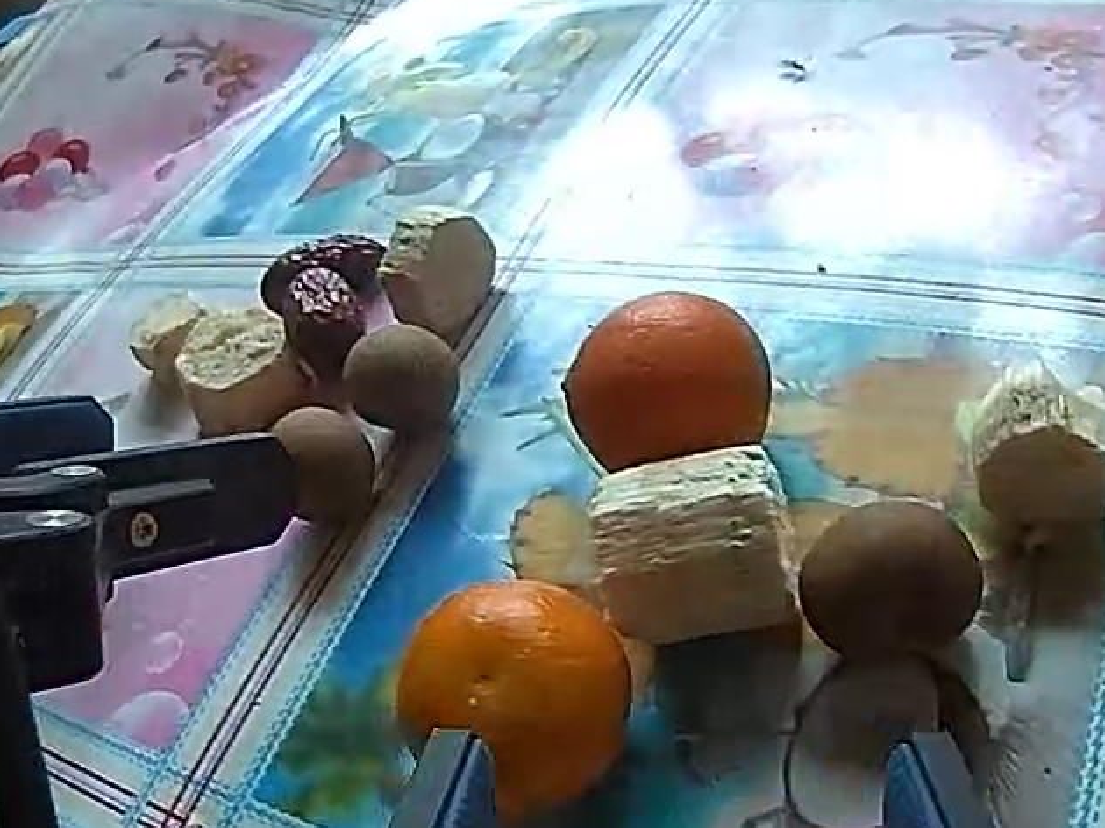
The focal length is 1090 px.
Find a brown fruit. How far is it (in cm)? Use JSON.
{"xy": [893, 578], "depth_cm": 14.9}
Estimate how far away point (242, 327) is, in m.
0.233
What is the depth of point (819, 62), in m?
0.280
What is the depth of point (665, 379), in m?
0.171
